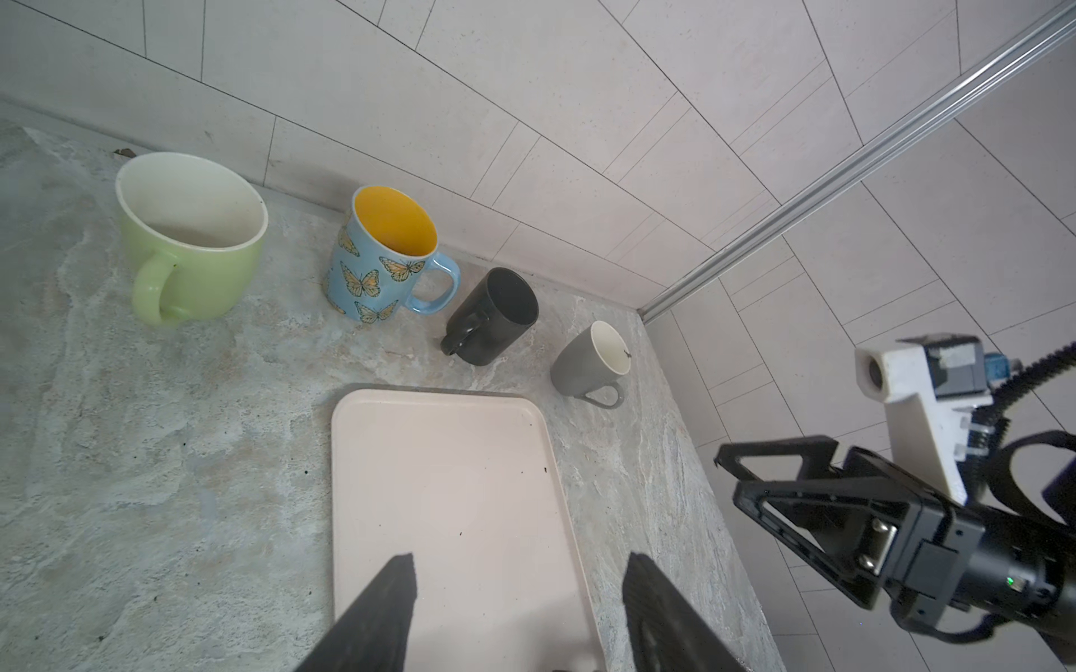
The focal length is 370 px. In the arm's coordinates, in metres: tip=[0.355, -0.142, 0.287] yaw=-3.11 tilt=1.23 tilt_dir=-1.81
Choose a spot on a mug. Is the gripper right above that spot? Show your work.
Mug: pixel (196, 218)
Where the gripper would land: (285, 646)
Offset right in the image ≈ -0.168 m
Offset up in the image ≈ 0.257 m
Image right, in the arm's axes = (cos(yaw), sin(yaw)) = (cos(-3.11), sin(-3.11)) = (-1.000, -0.032)
Image up, in the arm's axes = (-sin(yaw), cos(yaw)) = (0.032, -1.000)
Move = offset right × image right + offset up × image up = -0.168 × (-1.000, -0.032) + 0.257 × (0.032, -1.000) = (0.176, -0.252) m
New position = tip + move = (0.355, -0.142) + (0.176, -0.252) = (0.531, -0.394) m
Distance to move = √(0.176² + (-0.252)²) = 0.307 m
Lined up (within 0.02 m)? 0.307 ≥ 0.02, so no
